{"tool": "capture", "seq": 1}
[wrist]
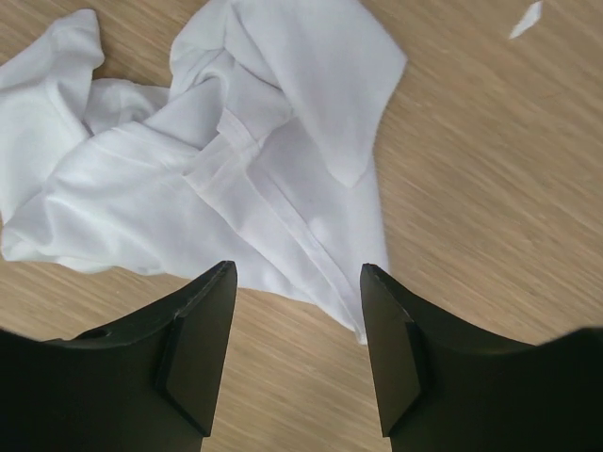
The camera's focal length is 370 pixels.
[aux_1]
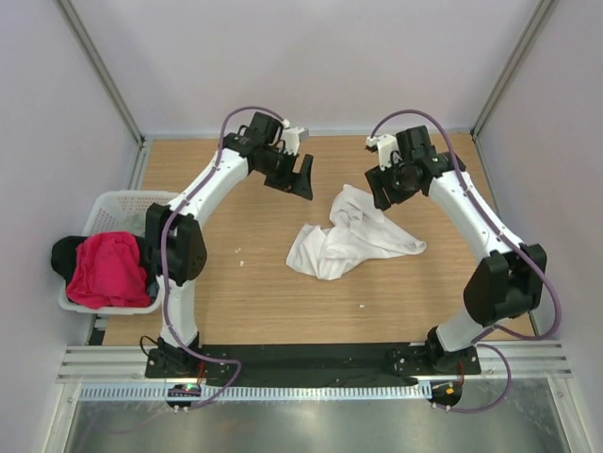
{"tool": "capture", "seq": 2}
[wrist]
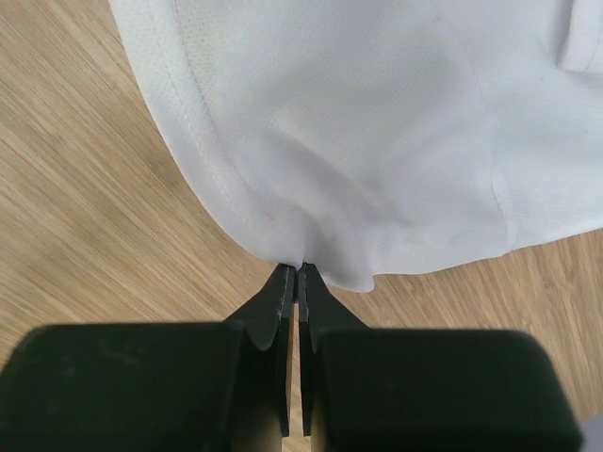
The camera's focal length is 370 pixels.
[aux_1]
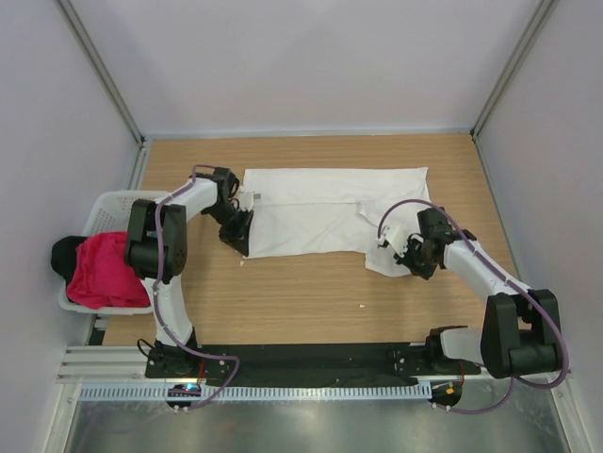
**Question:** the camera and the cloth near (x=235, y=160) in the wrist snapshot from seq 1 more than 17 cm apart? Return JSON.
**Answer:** {"result": true}

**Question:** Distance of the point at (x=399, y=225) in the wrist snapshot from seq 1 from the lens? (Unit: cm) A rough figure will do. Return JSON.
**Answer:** {"result_cm": 31}

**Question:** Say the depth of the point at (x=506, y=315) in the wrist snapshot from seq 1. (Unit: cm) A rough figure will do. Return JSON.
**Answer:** {"result_cm": 34}

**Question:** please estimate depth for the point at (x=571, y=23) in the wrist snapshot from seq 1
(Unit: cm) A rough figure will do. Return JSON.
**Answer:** {"result_cm": 27}

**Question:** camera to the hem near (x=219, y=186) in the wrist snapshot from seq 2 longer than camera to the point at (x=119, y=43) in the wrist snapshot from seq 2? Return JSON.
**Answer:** {"result": true}

